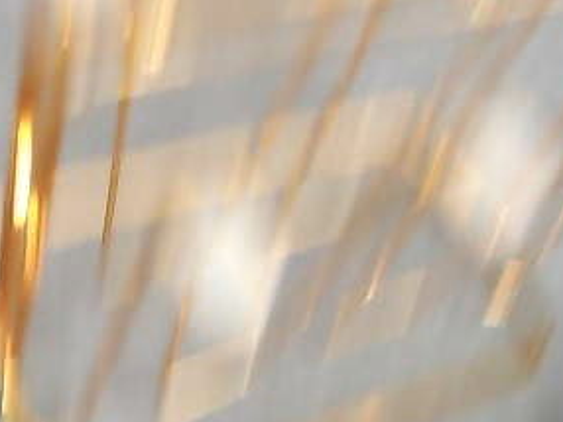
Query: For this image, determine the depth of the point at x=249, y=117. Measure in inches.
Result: 17.5 in
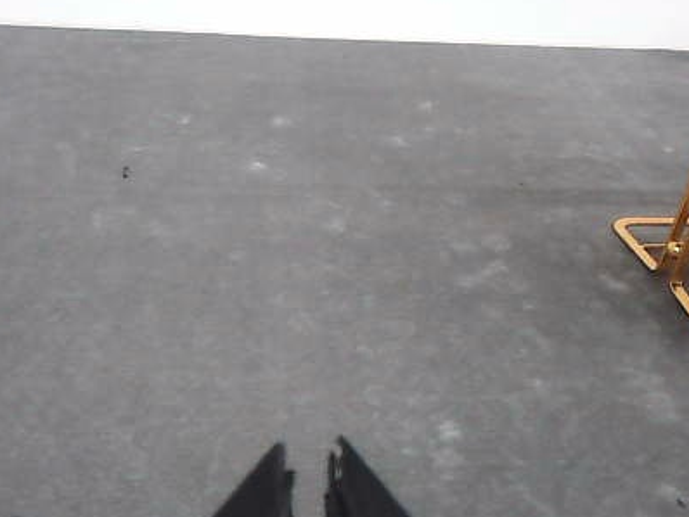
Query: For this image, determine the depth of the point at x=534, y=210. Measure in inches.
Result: 17.9 in
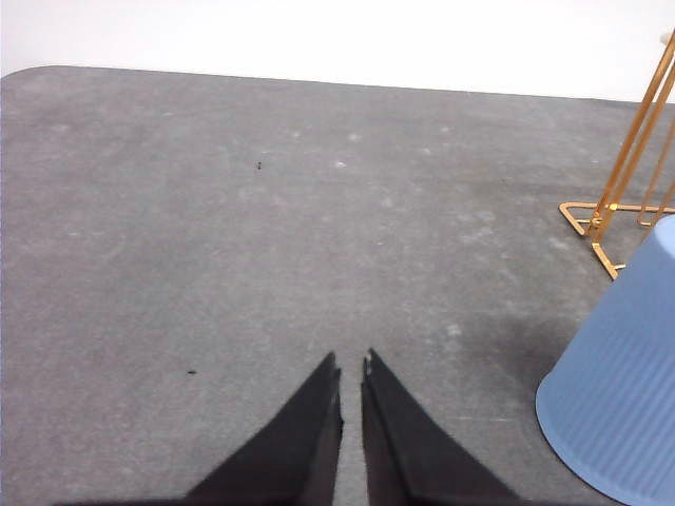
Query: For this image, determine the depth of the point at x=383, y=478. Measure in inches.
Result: 3.4 in
